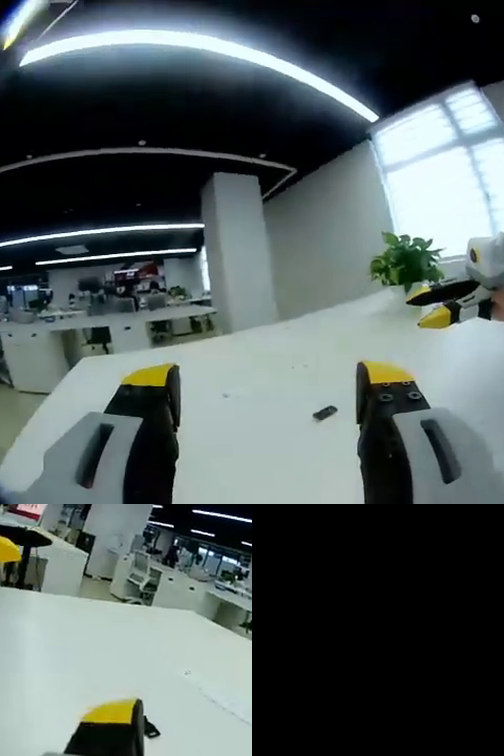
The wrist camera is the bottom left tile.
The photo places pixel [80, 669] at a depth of 42.2 cm.
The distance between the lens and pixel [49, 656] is 42.5 cm.
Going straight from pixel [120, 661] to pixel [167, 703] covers 14.2 cm.
